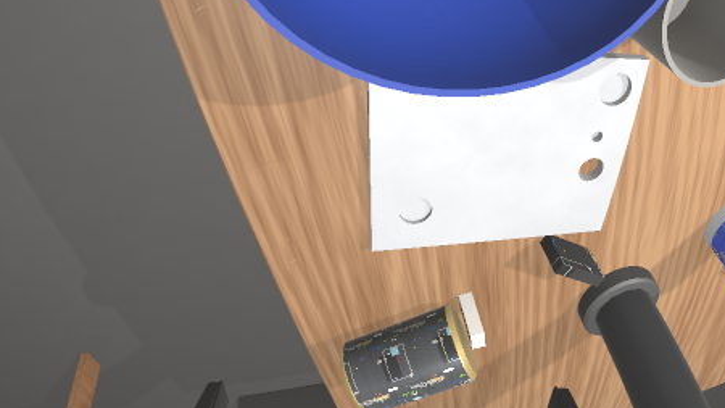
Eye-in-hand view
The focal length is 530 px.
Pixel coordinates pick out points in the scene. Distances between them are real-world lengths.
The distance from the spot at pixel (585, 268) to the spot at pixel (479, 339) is 4.4 in.
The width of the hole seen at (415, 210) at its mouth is 1.0 in.
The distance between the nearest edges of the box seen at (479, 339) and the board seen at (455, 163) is 2.8 in.
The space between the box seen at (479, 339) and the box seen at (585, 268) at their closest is 3.1 in.
